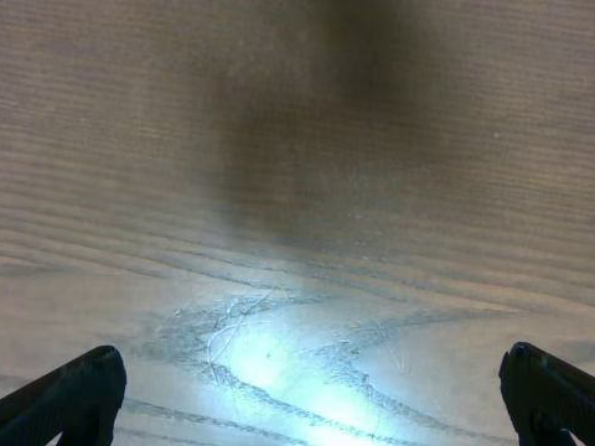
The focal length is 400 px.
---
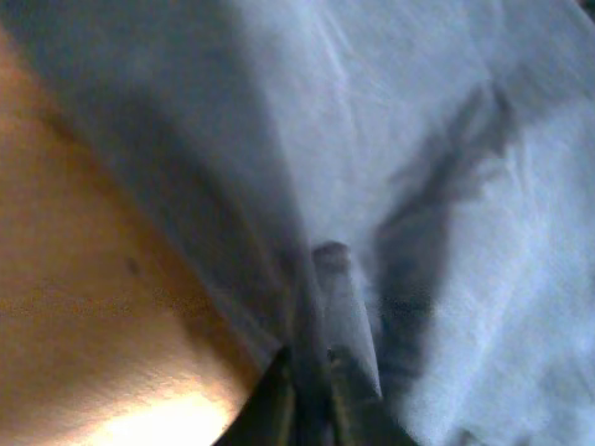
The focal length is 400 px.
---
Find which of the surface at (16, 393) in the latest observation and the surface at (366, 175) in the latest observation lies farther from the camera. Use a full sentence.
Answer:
The farther one is the surface at (366, 175) in the latest observation.
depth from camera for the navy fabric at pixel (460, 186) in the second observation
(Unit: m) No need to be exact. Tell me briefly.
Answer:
It's 0.18m away.
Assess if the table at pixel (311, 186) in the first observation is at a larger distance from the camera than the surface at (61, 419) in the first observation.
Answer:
yes
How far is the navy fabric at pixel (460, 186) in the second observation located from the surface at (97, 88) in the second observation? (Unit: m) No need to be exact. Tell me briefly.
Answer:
Somewhere around 0.15m.
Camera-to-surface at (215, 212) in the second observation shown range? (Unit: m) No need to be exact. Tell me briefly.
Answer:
Roughly 0.14m.
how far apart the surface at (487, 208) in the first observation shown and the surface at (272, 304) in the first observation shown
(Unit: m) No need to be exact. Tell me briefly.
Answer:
~0.13m
